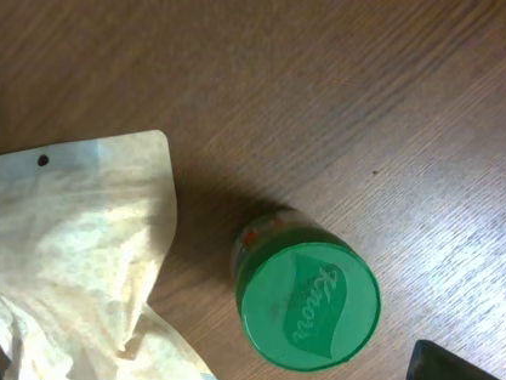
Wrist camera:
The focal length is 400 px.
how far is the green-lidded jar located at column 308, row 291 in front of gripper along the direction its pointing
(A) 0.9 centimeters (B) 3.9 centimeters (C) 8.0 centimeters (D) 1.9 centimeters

C

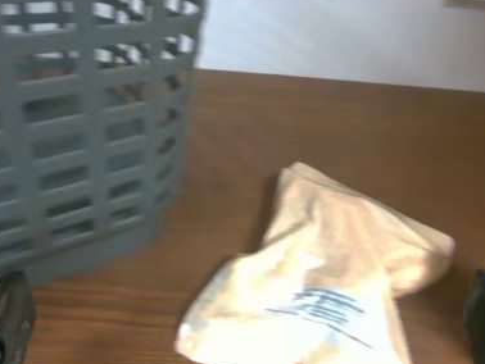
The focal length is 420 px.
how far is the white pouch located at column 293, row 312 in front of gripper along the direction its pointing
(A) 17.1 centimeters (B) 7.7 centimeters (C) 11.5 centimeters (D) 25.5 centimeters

C

